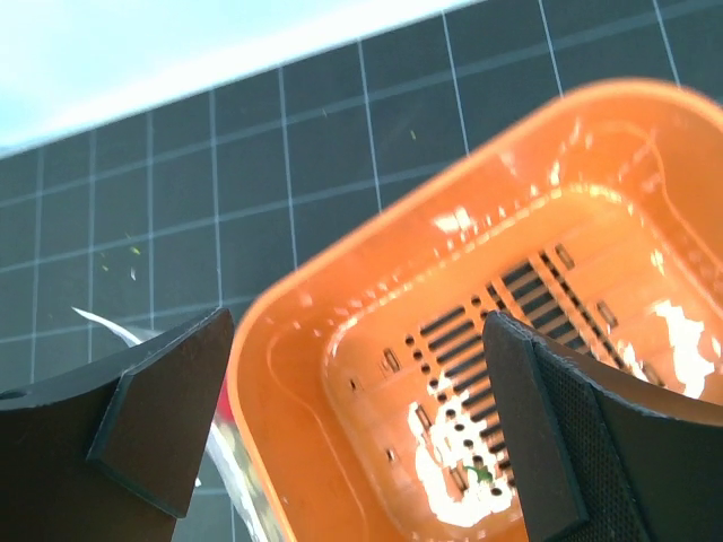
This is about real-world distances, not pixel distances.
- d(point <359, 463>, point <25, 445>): 40.7 centimeters.
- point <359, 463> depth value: 43.1 centimeters.
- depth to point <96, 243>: 61.6 centimeters.
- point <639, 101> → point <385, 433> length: 34.6 centimeters.
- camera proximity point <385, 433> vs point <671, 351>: Point <671, 351>.
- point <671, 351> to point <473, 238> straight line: 19.4 centimeters.
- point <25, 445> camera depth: 6.1 centimeters.
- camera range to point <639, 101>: 28.0 centimeters.
